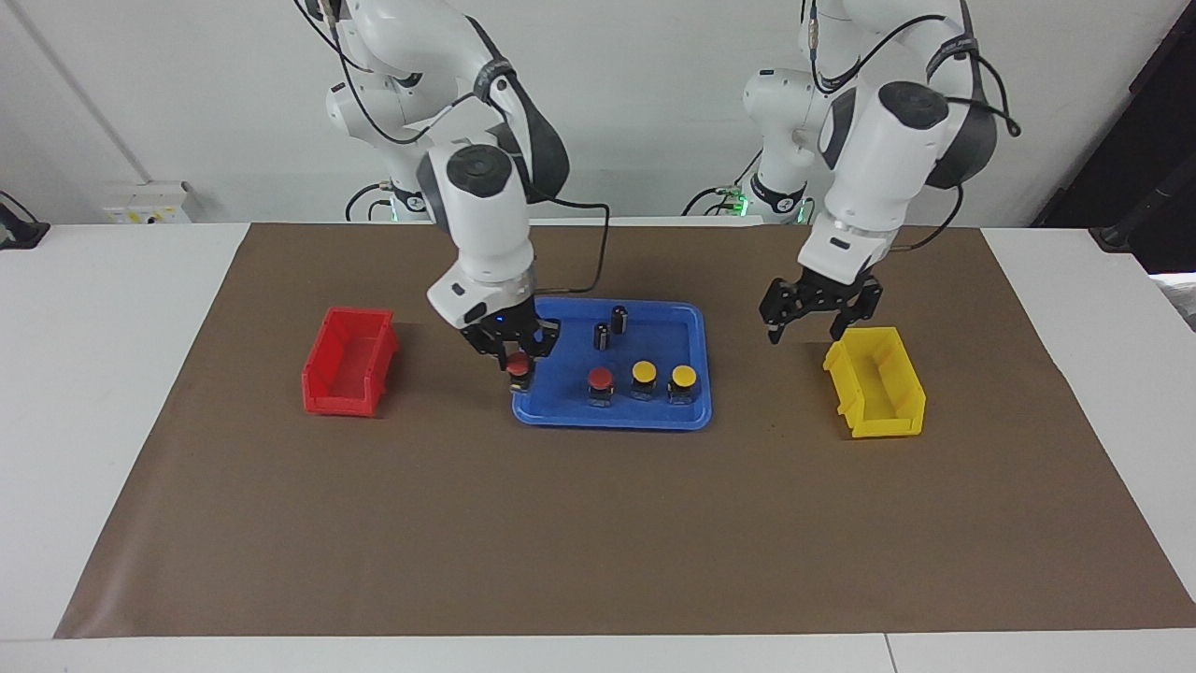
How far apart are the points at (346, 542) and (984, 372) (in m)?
1.12
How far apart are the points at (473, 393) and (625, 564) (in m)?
0.38
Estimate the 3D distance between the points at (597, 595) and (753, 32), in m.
1.45
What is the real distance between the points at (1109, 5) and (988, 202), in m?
0.67
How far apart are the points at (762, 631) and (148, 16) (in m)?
1.93
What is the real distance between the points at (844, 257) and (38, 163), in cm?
234.0
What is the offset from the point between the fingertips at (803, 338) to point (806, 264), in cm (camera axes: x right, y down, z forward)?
-5.6, -8.3, -16.8
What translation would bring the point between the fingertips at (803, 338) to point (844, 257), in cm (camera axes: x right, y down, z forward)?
-2.1, -8.9, -18.4
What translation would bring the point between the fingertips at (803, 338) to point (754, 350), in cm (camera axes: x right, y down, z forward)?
0.3, 2.4, 26.0
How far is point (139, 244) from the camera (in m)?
1.18
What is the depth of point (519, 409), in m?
0.96
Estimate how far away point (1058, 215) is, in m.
2.06
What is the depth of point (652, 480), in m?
0.92
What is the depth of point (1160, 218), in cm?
118.6
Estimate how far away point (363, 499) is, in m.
0.89
